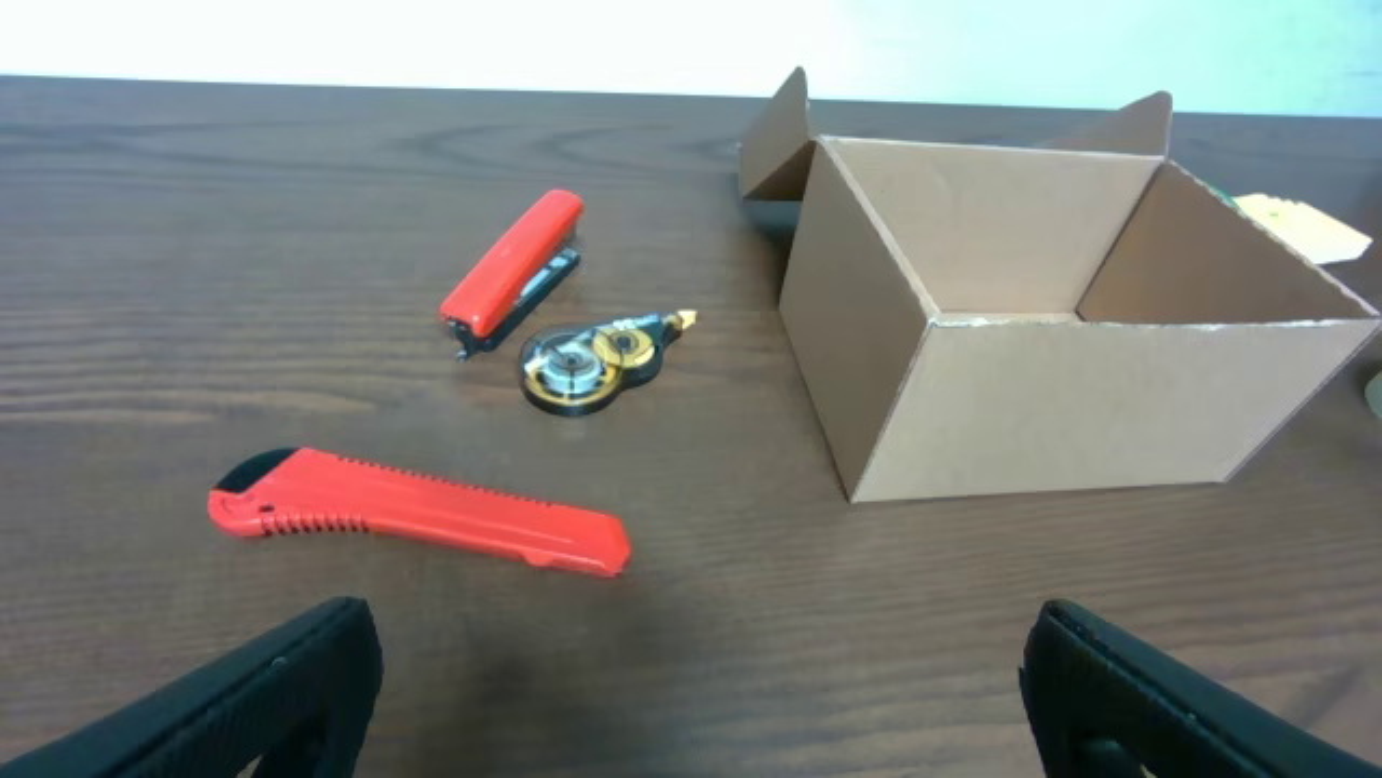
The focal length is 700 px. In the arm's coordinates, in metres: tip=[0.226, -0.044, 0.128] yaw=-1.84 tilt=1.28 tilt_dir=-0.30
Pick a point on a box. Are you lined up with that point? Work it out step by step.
Box: pixel (1063, 333)
Where the gripper would land if lowered straight down: below the picture
Gap right in the picture ≈ 0.131 m
Gap up in the picture ≈ 0.141 m
Picture right, in the arm's axes = (cos(yaw), sin(yaw)) = (cos(-1.84), sin(-1.84)) = (-0.266, -0.964)
Picture up, in the arm's axes = (-sin(yaw), cos(yaw)) = (0.964, -0.266)
Move = gap right × picture right + gap up × picture up = 0.131 × (-0.266, -0.964) + 0.141 × (0.964, -0.266) = (0.101, -0.164) m
Goal = tip + move = (0.226, -0.044) + (0.101, -0.164) = (0.327, -0.208) m
Length of the move = √(0.101² + (-0.164)²) = 0.193 m
Lined up (within 0.02 m)? 0.193 ≥ 0.02, so no
